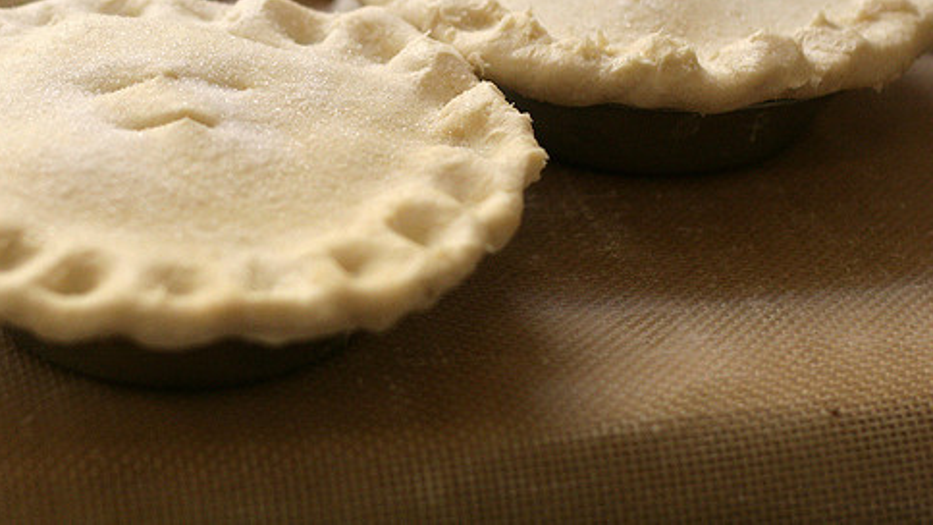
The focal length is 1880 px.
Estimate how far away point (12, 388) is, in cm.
37.3
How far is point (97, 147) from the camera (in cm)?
36.7
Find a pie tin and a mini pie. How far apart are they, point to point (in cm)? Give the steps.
Pie tin: at (182, 361), depth ≈ 36.0 cm
Mini pie: at (176, 166), depth ≈ 36.5 cm
Gap across the image ≈ 3.7 cm
Depth gap = 36.5 − 36.0 = 0.5 cm
Distance = √(gap across the image² + depth gap²) = √(3.7² + 0.5²) = 3.7 cm
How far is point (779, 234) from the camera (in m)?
0.434
